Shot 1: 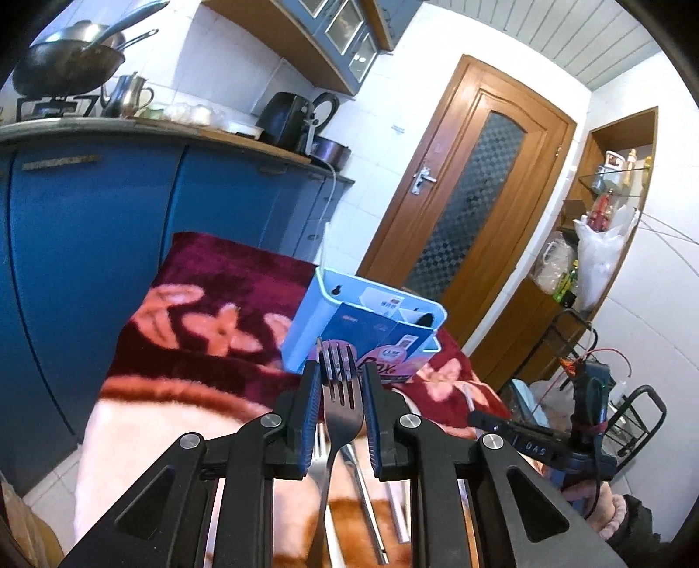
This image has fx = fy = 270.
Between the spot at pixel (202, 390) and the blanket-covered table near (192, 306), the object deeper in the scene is the blanket-covered table near (192, 306).
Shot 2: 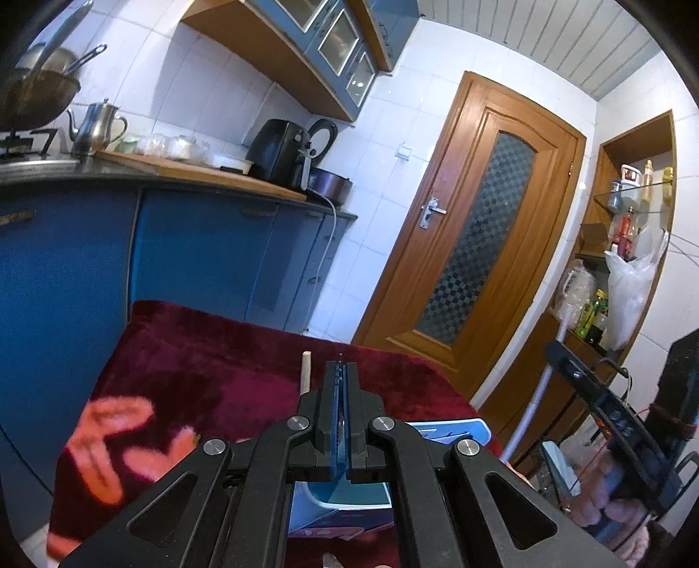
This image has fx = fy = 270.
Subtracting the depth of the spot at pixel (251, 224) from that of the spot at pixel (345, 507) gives -0.574 m.
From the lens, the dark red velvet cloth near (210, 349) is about 0.332 m away.
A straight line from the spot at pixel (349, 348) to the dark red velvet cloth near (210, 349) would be 0.251 m long.
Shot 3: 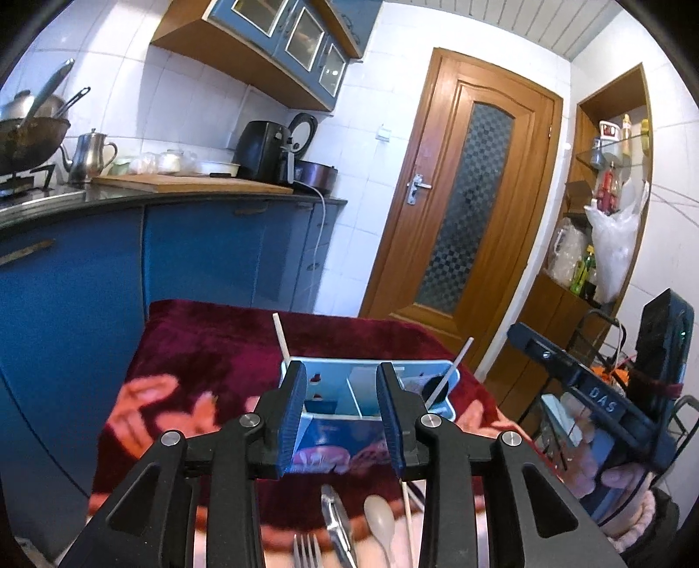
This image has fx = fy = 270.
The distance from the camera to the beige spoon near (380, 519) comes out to 0.189 m.
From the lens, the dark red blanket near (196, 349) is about 0.345 m away.
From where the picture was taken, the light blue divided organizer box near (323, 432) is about 0.190 m away.
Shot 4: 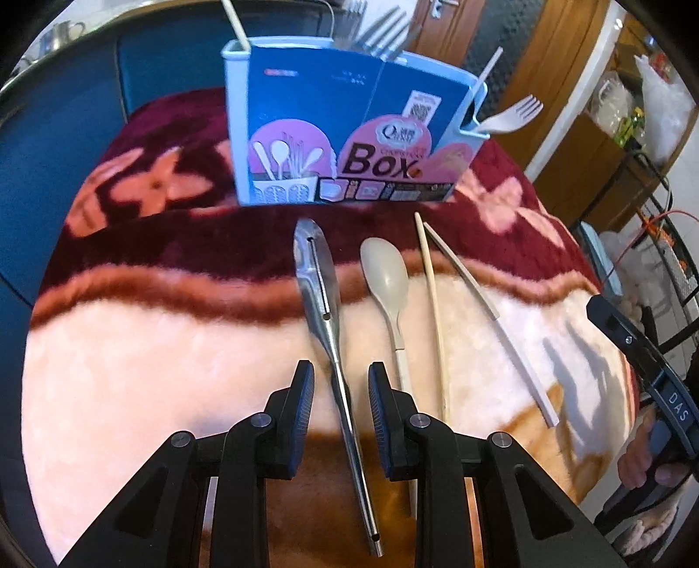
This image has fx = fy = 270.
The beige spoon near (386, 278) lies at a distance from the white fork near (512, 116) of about 0.174 m.
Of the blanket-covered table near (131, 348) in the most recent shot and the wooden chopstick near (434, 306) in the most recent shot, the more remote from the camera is the wooden chopstick.
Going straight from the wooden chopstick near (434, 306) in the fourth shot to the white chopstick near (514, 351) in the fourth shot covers 0.067 m.
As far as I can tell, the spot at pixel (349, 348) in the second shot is 0.494 m from the camera.
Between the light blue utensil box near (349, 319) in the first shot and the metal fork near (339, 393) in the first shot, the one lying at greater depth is the light blue utensil box.
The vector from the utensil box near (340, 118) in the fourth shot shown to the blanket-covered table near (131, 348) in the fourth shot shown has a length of 0.170 m.
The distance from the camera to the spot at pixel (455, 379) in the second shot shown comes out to 1.508 m.
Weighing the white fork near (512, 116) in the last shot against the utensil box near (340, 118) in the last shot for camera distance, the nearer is the utensil box.
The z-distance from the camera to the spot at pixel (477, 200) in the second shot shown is 1.255 m.
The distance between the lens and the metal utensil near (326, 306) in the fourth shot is 0.135 m.
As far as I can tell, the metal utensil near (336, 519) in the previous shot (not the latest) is 0.185 m from the camera.
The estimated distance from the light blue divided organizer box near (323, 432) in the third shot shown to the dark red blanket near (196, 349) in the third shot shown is 0.253 m.
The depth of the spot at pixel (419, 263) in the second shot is 1.421 m.
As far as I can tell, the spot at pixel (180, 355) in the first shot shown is 0.238 m from the camera.
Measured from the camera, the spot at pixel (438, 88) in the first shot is 1.196 m away.
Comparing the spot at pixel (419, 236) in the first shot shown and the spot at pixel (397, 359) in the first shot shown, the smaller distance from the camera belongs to the spot at pixel (397, 359) in the first shot shown.
